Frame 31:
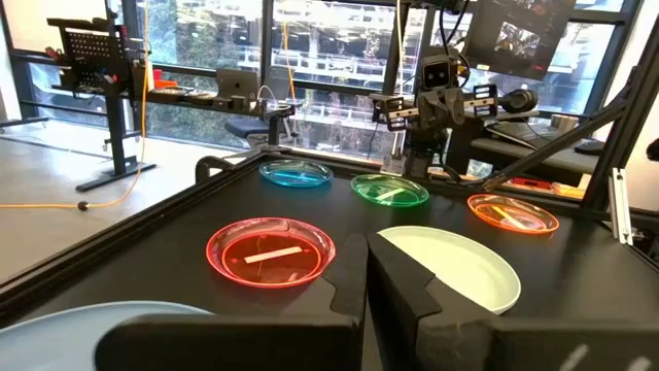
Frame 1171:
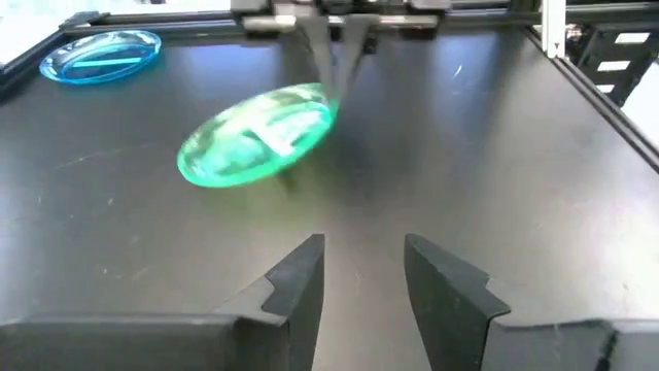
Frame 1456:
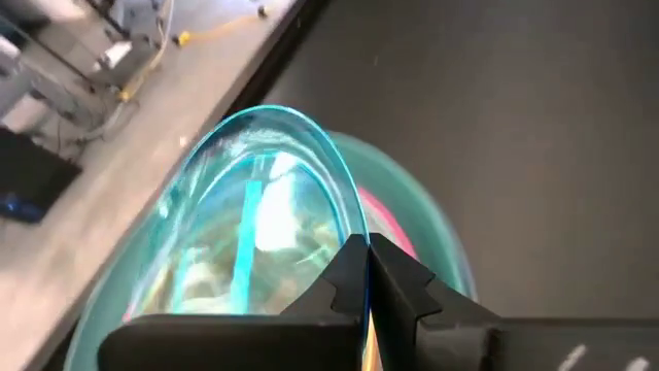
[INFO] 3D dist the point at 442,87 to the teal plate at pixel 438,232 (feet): 0.4
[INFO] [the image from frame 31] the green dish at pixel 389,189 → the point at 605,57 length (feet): 11.1
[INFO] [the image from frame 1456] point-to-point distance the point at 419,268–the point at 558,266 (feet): 0.5
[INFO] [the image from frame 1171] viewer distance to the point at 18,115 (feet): 1.3
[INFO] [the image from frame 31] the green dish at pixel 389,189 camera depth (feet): 2.2
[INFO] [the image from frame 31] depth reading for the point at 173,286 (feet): 1.2
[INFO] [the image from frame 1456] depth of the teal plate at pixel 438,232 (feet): 0.7
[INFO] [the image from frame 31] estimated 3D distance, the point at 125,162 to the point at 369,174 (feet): 9.1
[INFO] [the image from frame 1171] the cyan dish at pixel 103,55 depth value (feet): 1.6
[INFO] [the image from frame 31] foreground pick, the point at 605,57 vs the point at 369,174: point at 369,174
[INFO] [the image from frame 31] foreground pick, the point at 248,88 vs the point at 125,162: point at 248,88
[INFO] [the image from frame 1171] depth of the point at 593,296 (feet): 0.7
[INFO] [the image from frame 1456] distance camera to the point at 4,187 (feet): 6.6
